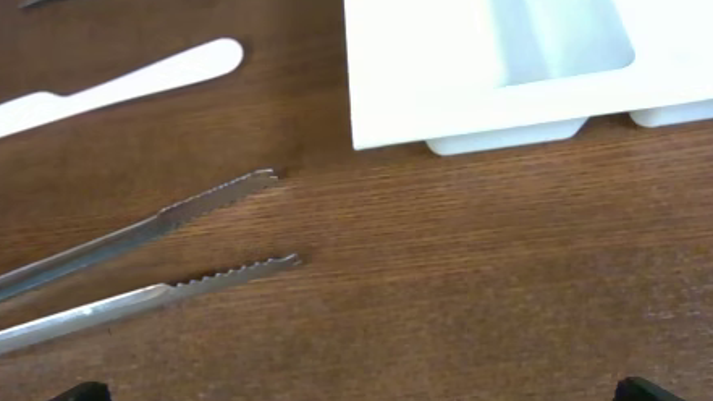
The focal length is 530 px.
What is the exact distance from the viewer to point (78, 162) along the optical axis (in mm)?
247

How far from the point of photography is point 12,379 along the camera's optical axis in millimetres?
198

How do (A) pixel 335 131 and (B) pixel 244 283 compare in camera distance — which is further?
(A) pixel 335 131

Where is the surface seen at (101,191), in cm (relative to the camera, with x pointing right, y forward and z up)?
(-11.4, 23.5, 0.4)

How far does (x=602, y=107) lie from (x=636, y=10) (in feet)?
0.148

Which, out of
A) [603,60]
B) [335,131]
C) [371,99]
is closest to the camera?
[371,99]

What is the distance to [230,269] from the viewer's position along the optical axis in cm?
20.4

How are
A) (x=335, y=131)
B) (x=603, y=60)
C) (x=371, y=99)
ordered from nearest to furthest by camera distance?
(x=371, y=99) < (x=603, y=60) < (x=335, y=131)

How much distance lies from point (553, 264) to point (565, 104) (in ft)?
0.183

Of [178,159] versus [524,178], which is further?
[178,159]

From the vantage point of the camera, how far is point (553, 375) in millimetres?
164

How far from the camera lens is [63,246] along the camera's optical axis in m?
0.224

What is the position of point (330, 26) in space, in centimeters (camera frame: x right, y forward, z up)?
(-1.3, 26.1, 8.5)

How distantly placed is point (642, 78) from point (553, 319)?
0.269 feet

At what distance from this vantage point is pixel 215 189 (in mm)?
221

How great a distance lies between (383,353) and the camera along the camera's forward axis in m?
0.178

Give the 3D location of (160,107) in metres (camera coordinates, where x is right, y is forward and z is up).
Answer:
(-0.093, 0.254, 0.044)

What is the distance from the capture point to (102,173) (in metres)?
0.240

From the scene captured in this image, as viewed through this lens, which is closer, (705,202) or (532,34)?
(705,202)

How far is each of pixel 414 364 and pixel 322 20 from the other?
17.4 centimetres

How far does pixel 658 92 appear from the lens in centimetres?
16.1

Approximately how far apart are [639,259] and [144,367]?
0.592 ft

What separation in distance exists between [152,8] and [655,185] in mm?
264
